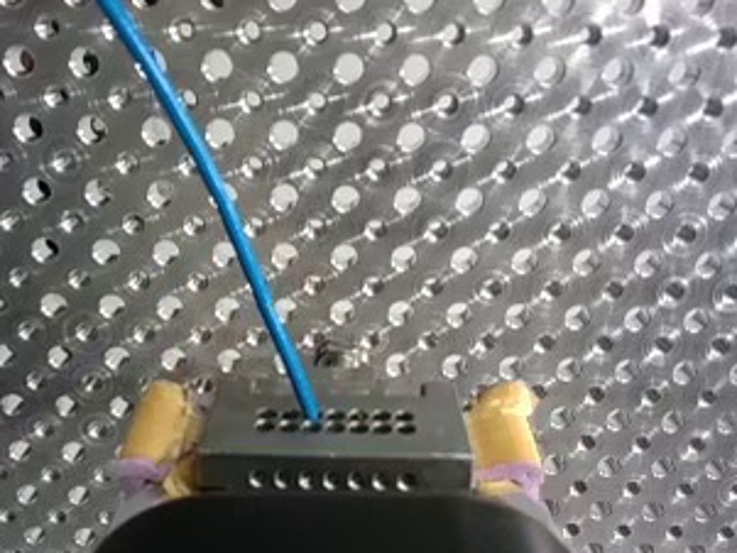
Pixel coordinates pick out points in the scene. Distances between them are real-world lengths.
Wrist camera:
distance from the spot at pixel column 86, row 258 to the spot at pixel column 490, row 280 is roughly 13.6 centimeters
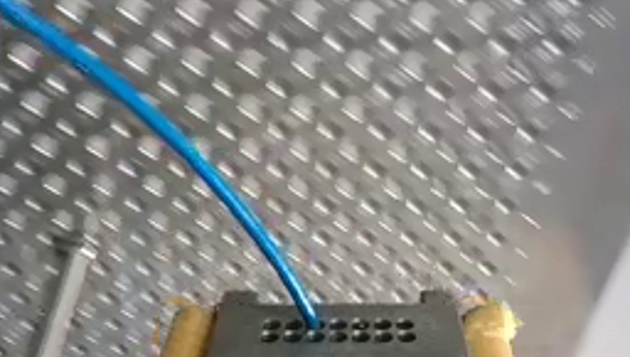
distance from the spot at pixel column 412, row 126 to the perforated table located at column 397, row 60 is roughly 3.1 centimeters
